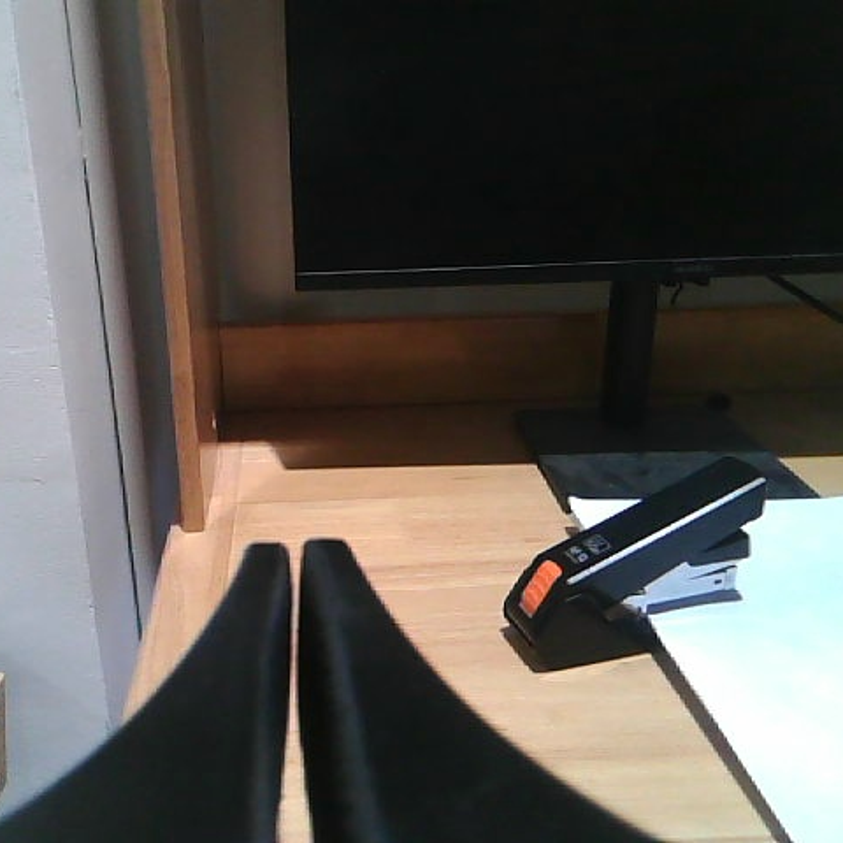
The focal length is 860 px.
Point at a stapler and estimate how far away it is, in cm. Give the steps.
Location: (668, 554)
Endpoints: (523, 637), (760, 514)
Apparent size = sqrt((760 - 523)^2 + (637 - 514)^2) = 267 px
Actual size ≈ 14.0 cm
Depth = focal length * actual size / apparent size = 860 * 14.0 / 267 = 45.1 cm
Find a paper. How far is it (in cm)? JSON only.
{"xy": [780, 662], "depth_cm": 43.3}
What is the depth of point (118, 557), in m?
0.68
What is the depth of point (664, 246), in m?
0.57
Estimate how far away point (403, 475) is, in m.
0.66
